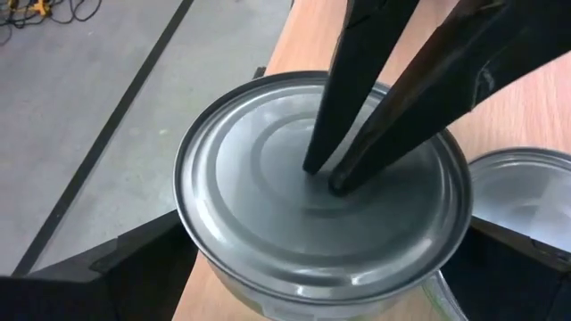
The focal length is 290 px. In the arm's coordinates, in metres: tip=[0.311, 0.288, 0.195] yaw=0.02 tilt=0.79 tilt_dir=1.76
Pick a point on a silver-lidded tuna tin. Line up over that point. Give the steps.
Silver-lidded tuna tin: at (316, 254)
Going straight down, the gripper lands at: (314, 214)
Offset right in the image ≈ 0.003 m
Offset up in the image ≈ -0.019 m
Image right, in the arm's axes = (cos(yaw), sin(yaw)) = (cos(0.02), sin(0.02)) = (1.000, 0.020)
Image up, in the arm's axes = (-sin(yaw), cos(yaw)) = (-0.020, 1.000)
Move = offset right × image right + offset up × image up = 0.003 × (1.000, 0.020) + (-0.019) × (-0.020, 1.000) = (0.003, -0.019) m
Target = tip + move = (0.311, 0.288) + (0.003, -0.019) = (0.314, 0.269) m
Length of the move = √(0.003² + (-0.019)²) = 0.019 m
Lined up before moving (within 0.02 m)? 0.019 < 0.02, so yes
